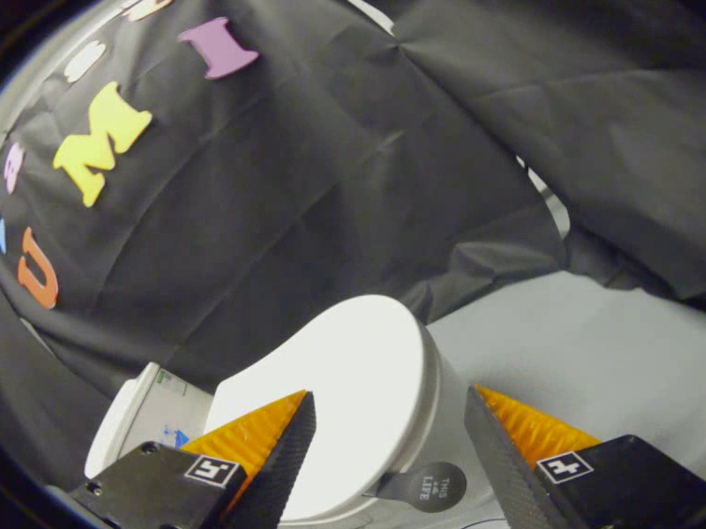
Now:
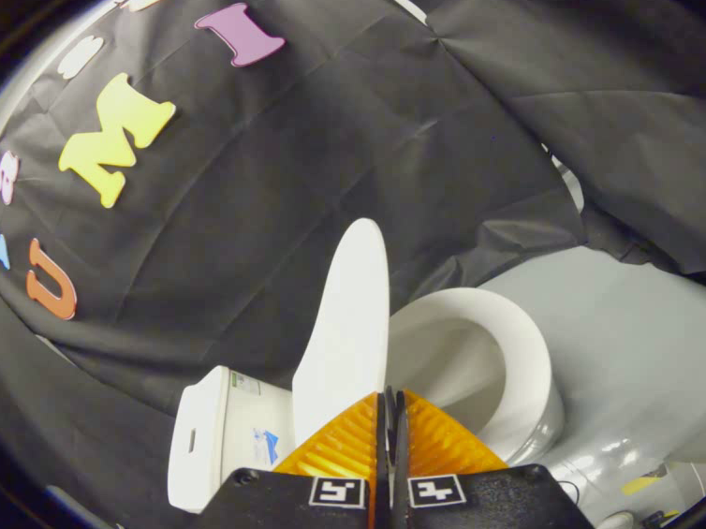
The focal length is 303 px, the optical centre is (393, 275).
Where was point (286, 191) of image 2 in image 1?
[248, 202]
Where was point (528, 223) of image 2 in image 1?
[504, 245]
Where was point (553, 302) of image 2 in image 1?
[522, 333]
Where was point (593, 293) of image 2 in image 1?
[568, 323]
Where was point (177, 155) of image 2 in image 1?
[150, 162]
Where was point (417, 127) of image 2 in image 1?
[381, 140]
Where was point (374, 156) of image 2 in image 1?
[337, 170]
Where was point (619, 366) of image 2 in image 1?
[587, 412]
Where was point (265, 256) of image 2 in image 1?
[226, 266]
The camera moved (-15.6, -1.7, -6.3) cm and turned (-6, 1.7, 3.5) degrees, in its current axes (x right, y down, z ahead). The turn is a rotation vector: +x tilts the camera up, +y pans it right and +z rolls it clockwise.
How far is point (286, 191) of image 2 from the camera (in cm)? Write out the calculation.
In image 1: (248, 202)
Lens distortion: too large to triangulate
Estimated depth ≈ 82.1 cm
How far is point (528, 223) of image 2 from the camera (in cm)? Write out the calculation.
In image 1: (504, 245)
Lens distortion: too large to triangulate
Estimated depth ≈ 98.0 cm
